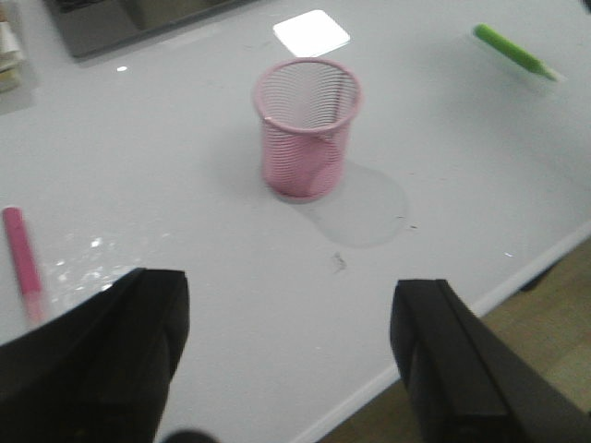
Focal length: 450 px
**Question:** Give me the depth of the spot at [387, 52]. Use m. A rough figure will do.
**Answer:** 0.55

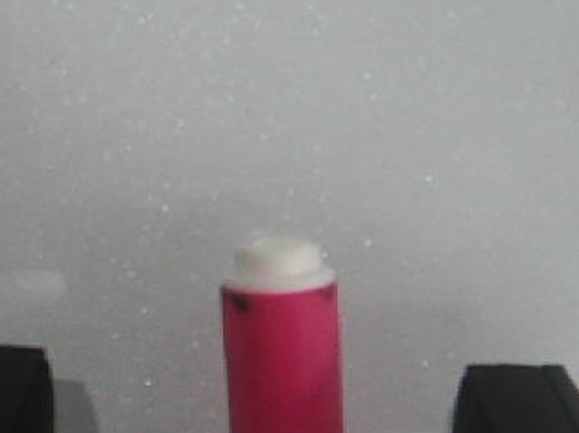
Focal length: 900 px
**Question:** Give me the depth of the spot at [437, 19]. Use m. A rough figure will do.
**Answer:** 0.14

